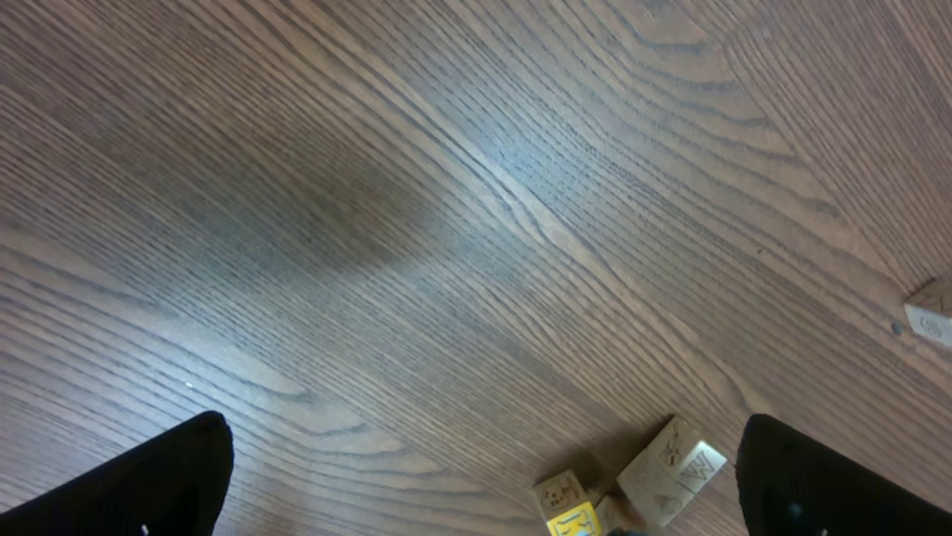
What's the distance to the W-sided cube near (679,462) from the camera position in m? 0.30
